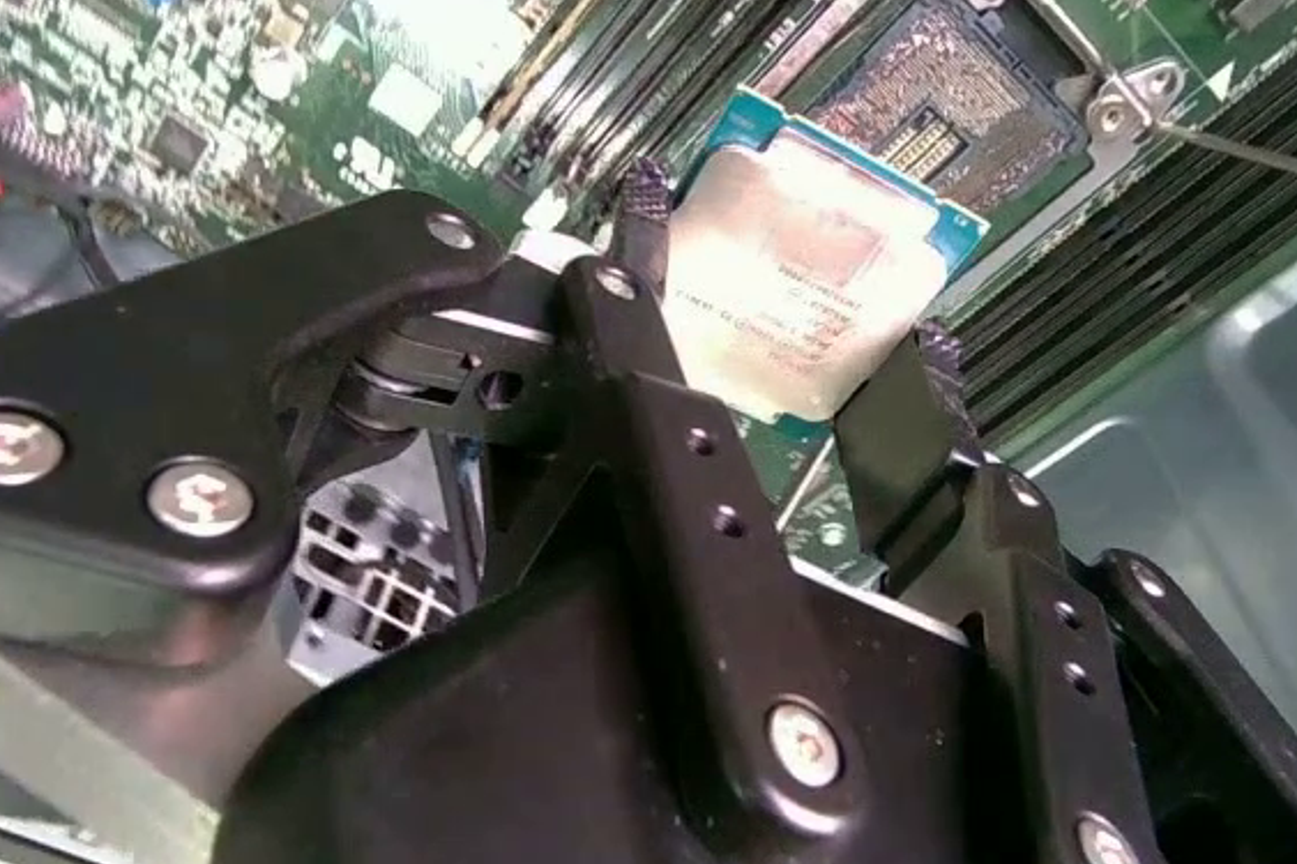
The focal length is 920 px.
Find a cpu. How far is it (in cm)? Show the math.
Location: (812, 282)
Edges: (675, 207), (900, 337)
Size in pixels = sqrt((900 - 675)**2 + (337 - 207)**2) = 260 px
True size ~ 4.3 cm
Distance from the camera = focal length * true size / size in pixels = 920 * 4.3 / 260 = 15.2 cm
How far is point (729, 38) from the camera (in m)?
0.194
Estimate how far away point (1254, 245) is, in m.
0.218
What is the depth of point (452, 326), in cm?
9.8
